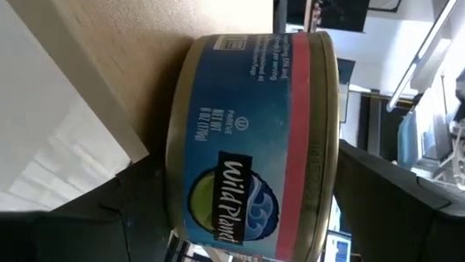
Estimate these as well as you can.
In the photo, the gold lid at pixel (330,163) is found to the right of the gripper.
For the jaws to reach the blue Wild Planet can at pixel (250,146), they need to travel 0.3 centimeters left, 1.7 centimeters up and 2.5 centimeters back.
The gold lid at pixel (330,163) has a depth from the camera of 7.7 centimeters.
